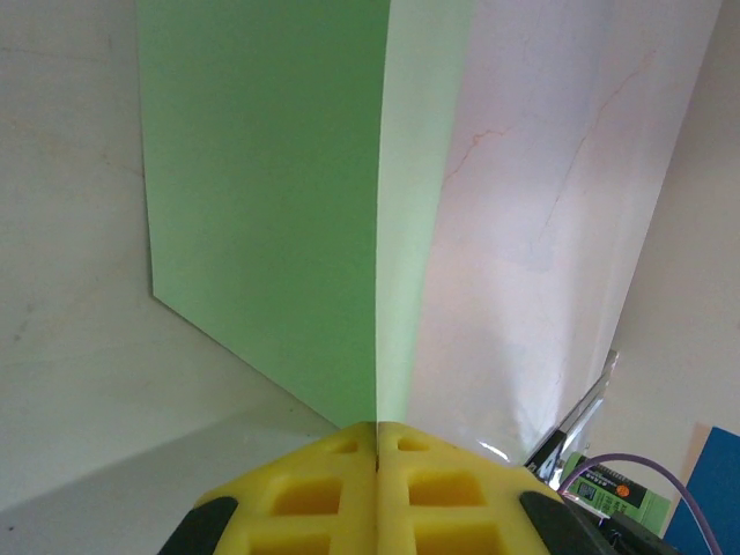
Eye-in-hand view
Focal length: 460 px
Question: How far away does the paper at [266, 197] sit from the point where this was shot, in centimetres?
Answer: 7.8

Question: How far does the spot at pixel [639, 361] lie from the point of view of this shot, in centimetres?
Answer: 59.7

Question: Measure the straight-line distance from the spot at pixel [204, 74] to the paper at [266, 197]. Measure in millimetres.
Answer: 22

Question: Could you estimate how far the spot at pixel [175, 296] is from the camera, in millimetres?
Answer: 92

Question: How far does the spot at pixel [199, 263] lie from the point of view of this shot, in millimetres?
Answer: 87

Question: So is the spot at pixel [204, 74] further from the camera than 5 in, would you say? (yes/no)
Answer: No

